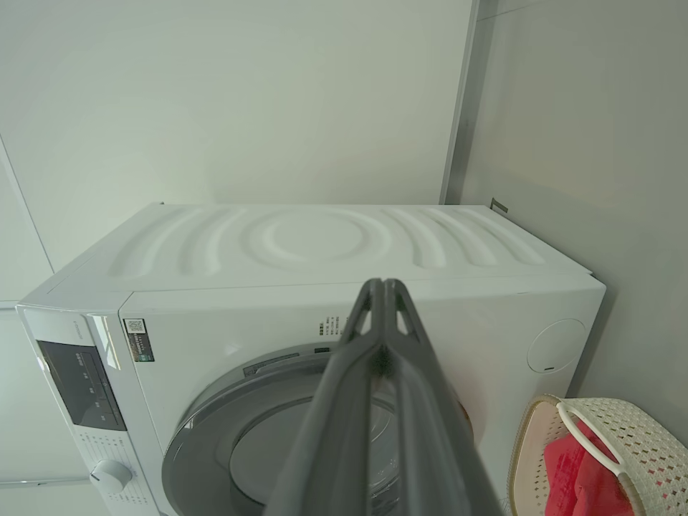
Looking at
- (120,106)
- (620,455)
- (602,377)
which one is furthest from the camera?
(120,106)

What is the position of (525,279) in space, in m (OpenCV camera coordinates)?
(0.233, 0.028, 0.434)

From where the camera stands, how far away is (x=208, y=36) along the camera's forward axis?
0.657m

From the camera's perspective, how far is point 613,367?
1.498ft

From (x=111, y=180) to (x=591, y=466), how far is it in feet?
3.122

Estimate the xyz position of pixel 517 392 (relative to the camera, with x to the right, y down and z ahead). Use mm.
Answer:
(250, 194, 487)

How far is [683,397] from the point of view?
371 mm

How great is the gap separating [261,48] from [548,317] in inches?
26.95

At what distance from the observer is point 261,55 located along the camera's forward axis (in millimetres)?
682

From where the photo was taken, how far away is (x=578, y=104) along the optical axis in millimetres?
502

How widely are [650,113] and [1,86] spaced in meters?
1.064

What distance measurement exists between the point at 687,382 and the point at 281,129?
2.526ft

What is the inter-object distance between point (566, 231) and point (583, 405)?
257mm

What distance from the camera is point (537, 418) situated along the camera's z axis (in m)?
0.477

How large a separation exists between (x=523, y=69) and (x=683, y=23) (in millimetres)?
282

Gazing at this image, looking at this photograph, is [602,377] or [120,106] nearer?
[602,377]

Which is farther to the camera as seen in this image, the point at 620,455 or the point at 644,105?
the point at 644,105

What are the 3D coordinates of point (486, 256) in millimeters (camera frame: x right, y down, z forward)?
(201, -2, 482)

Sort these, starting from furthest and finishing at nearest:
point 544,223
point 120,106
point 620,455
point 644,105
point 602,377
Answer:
point 120,106 → point 544,223 → point 602,377 → point 644,105 → point 620,455

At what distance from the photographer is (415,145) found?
2.632 ft

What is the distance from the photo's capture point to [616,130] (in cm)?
44.1

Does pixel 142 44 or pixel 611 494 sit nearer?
pixel 611 494

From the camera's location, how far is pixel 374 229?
546mm
